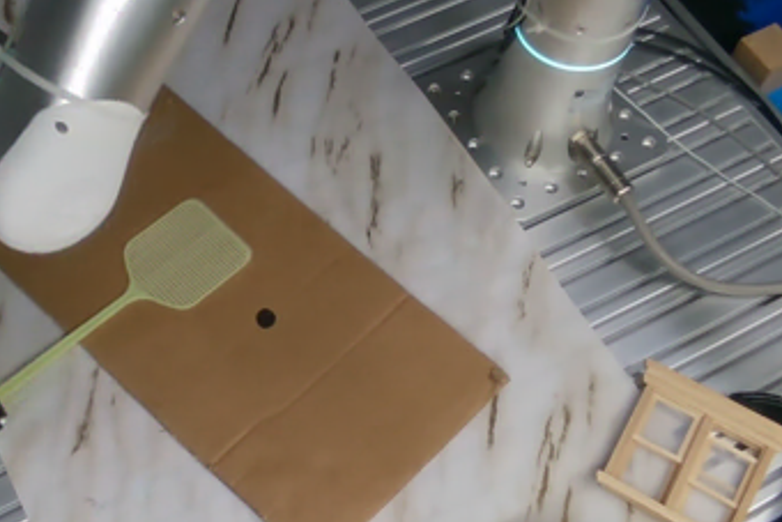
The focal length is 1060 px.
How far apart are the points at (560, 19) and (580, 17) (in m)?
0.021
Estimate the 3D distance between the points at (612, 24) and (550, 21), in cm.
5.9
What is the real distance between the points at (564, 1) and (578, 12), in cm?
1.7
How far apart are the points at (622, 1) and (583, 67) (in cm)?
9.1
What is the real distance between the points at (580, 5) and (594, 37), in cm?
4.5
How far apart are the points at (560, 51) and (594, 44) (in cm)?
3.4
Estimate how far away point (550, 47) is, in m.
1.063
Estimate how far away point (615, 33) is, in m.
1.038
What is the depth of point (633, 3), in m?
1.009
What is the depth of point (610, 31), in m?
1.032
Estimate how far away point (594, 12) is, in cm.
100.8
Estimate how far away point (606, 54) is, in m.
1.063
